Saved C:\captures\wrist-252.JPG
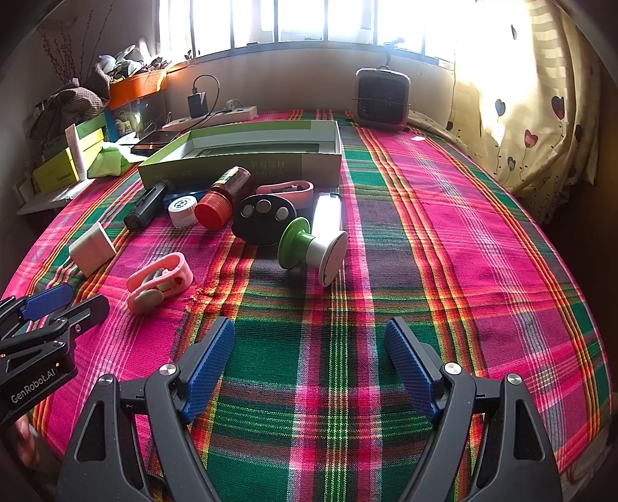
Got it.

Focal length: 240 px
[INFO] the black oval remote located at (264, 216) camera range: 7 in
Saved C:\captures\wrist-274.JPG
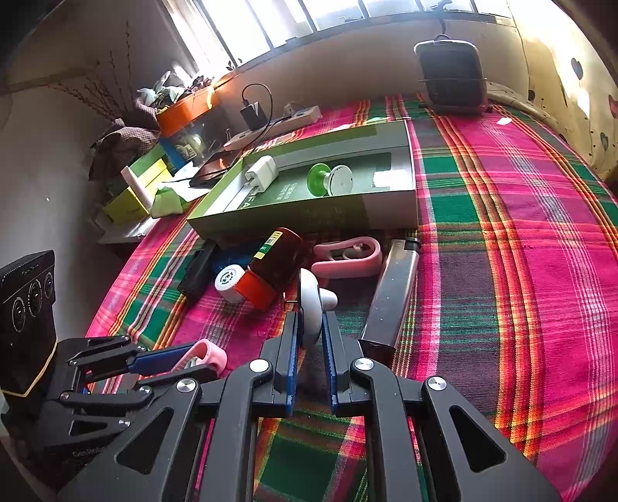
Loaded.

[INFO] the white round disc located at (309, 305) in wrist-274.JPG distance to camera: 4 in
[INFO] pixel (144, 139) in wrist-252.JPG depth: 15 in
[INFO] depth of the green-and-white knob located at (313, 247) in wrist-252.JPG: 5 in
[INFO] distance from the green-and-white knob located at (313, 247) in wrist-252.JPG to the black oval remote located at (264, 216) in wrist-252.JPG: 2 in
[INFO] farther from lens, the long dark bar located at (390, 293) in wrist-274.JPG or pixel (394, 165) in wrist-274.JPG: pixel (394, 165) in wrist-274.JPG
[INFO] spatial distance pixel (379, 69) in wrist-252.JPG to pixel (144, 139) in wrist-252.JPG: 20 in
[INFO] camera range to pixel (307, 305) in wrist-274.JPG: 4 in
